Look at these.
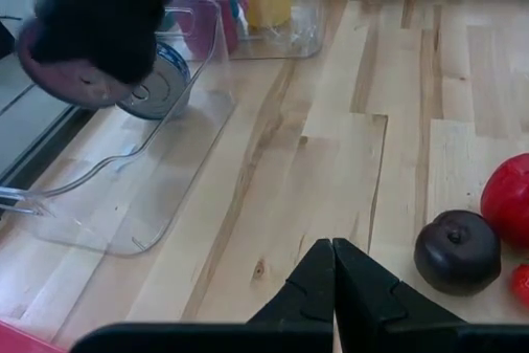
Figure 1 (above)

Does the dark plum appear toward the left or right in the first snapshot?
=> right
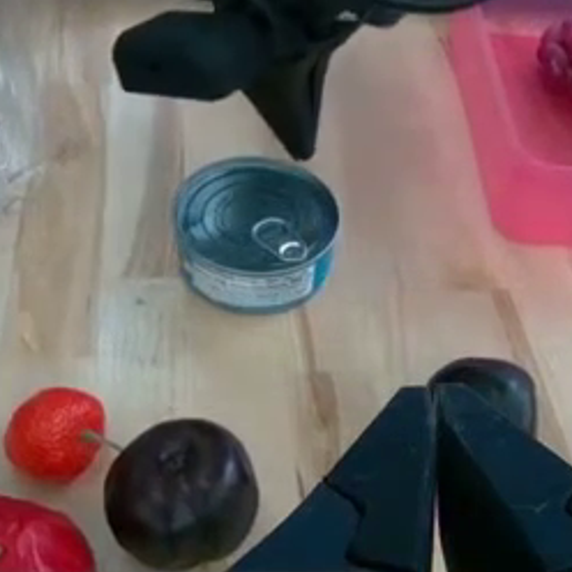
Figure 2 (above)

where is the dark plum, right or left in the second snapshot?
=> left
